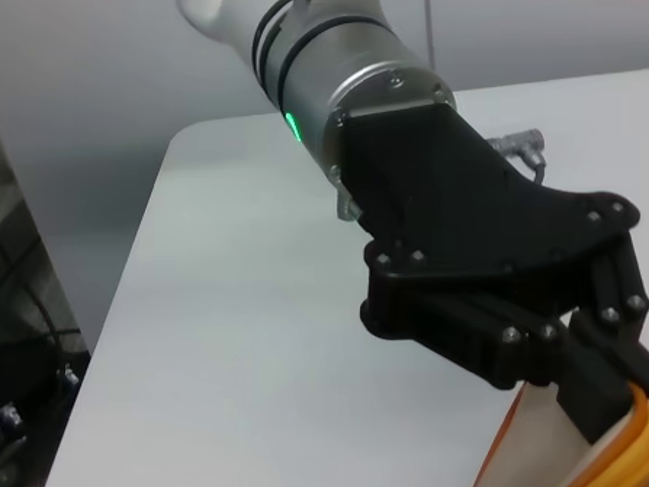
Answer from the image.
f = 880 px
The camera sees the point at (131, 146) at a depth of 85.3 centimetres.
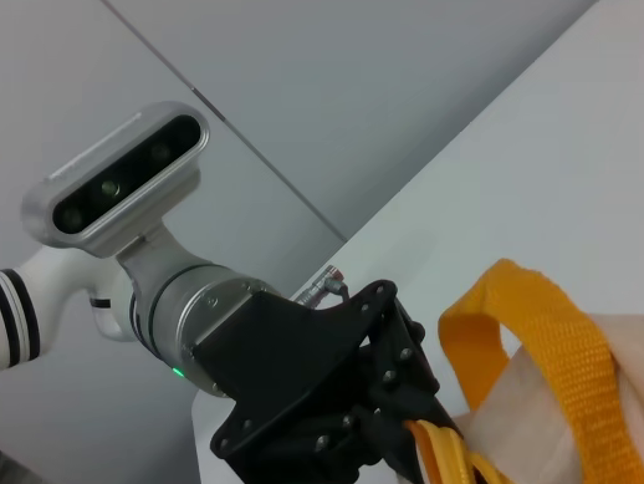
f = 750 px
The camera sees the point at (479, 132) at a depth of 75.4 centimetres.
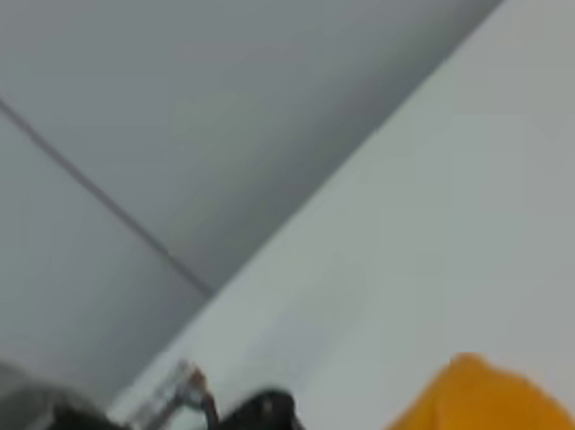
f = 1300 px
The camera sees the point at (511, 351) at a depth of 58.5 centimetres.
